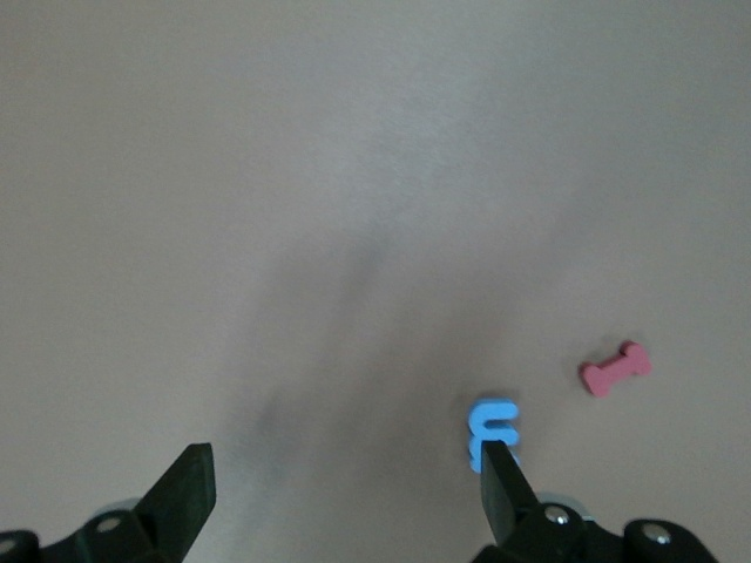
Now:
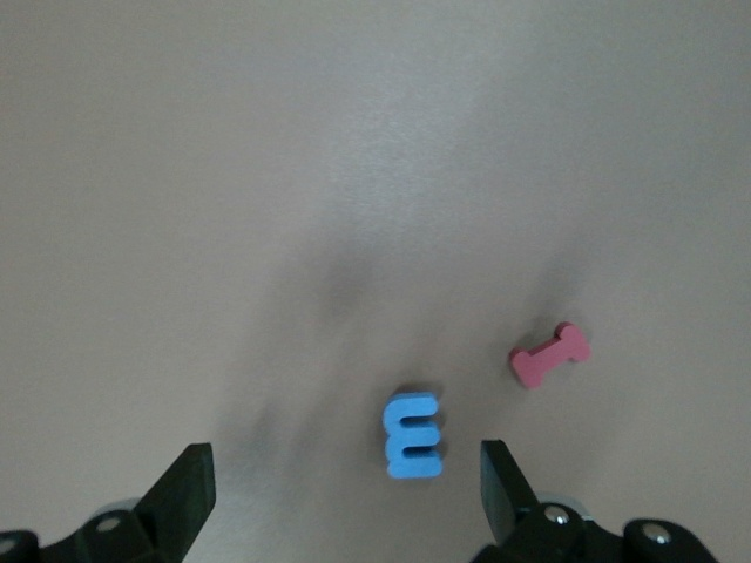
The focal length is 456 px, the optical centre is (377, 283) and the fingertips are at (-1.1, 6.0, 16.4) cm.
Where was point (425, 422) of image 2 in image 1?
[503, 425]
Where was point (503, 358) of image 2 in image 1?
[574, 370]
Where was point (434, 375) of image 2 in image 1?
[513, 383]
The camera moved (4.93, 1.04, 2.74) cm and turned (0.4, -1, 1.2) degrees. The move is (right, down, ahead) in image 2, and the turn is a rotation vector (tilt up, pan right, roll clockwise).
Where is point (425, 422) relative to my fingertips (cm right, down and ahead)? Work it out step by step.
Match in image 1: (503, 425)
Lens distortion: small
Corrected for the turn = (503, 425) rotated by (-0.4, 1, -1.2) degrees = (515, 426)
Shift in x = 515 - 425 = 90 px
Pixels from centre = 515 - 377 = 138 px
Depth = (focal length × move right - pixels from centre × move ahead) / shift = (456 × 4.93 - 138 × 2.74) / 90 = (2248.08 - 378.12) / 90 = 1869.96 / 90 = 20.8 cm
Right of the camera = (x - centre x) × depth / focal length = (425 - 377) × 20.8 / 456 = 2.2 cm
Down from the camera = (y - centre y) × depth / focal length = (422 - 283) × 20.8 / 456 = 6.3 cm
Offset = (right, down, depth) - fingertips = (2.2, 6.3, 20.8) - (-1.1, 6.0, 16.4) = (3.3, 0.3, 4.4) cm
Between the fingers? no
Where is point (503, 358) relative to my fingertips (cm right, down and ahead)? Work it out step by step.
Match in image 1: (574, 370)
Lens distortion: small
Corrected for the turn = (574, 370) rotated by (-0.4, 1, -1.2) degrees = (586, 370)
Shift in x = 586 - 503 = 83 px
Pixels from centre = 586 - 377 = 209 px
Depth = (focal length × move right - pixels from centre × move ahead) / shift = (456 × 4.93 - 209 × 2.74) / 83 = (2248.08 - 572.66) / 83 = 1675.42 / 83 = 20.2 cm
Right of the camera = (x - centre x) × depth / focal length = (503 - 377) × 20.2 / 456 = 5.6 cm
Down from the camera = (y - centre y) × depth / focal length = (358 - 283) × 20.2 / 456 = 3.3 cm
Offset = (right, down, depth) - fingertips = (5.6, 3.3, 20.2) - (-1.1, 6.0, 16.4) = (6.7, -2.7, 3.8) cm
Between the fingers? no
